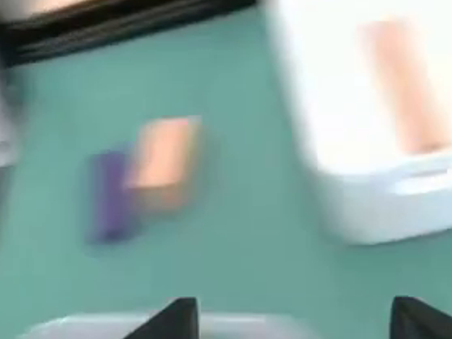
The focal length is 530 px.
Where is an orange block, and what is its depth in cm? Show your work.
Position in the image: (162, 161)
Edge pixels: (153, 209), (171, 118)
Span in pixels = √((171 - 153)² + (209 - 118)²) = 93 px
True span ≈ 6.6 cm
Distance from the camera = focal length × true span / span in pixels = 530 × 6.6 / 93 = 37.6 cm
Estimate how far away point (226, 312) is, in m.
0.312
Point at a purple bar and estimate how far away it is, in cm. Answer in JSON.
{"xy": [112, 203], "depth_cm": 36.0}
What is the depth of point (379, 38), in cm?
38.0
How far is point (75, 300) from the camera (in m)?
0.342
